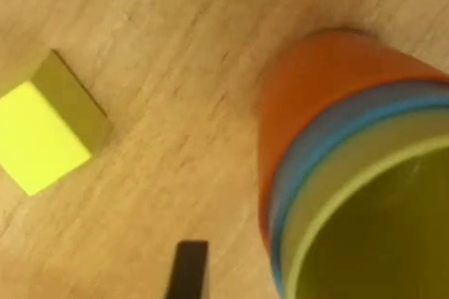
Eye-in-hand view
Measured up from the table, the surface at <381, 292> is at 8.1 cm.
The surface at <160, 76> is 0.0 cm above the table.
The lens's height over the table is 24.8 cm.
